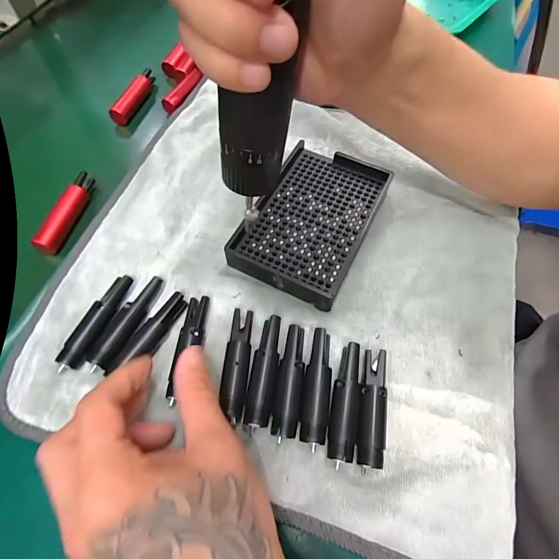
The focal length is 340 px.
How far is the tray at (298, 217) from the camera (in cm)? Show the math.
Opposite edges: (338, 152), (273, 287)
Actual size ≈ 12.5 cm
Apparent size = √((338 − 273)² + (287 − 152)²) = 150 px
Depth = focal length × actual size ÷ apparent size = 340 × 12.5 ÷ 150 = 28.3 cm
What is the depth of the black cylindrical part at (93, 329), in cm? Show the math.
Opposite edges: (124, 275), (61, 372)
Actual size ≈ 8.0 cm
Apparent size = √((124 − 61)² + (372 − 275)²) = 116 px
Depth = focal length × actual size ÷ apparent size = 340 × 8.0 ÷ 116 = 23.4 cm
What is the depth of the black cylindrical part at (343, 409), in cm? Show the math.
Opposite edges: (350, 342), (339, 463)
Actual size ≈ 7.7 cm
Apparent size = √((350 − 339)² + (463 − 342)²) = 121 px
Depth = focal length × actual size ÷ apparent size = 340 × 7.7 ÷ 121 = 21.6 cm
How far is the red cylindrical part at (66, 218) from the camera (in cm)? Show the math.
Opposite edges: (89, 177), (40, 252)
Actual size ≈ 7.9 cm
Apparent size = √((89 − 40)² + (252 − 177)²) = 90 px
Depth = focal length × actual size ÷ apparent size = 340 × 7.9 ÷ 90 = 29.8 cm
